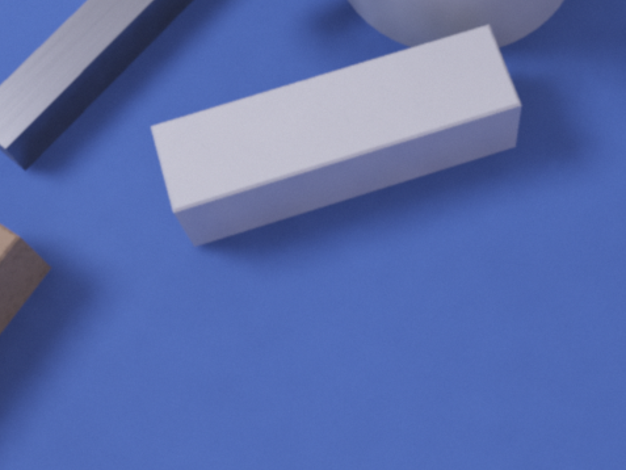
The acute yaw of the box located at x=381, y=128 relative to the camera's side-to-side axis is 16 deg.
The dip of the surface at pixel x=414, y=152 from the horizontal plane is 90 deg.
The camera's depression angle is 71 deg.
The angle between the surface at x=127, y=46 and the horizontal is 90 deg.
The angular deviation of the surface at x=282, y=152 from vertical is 90 deg.
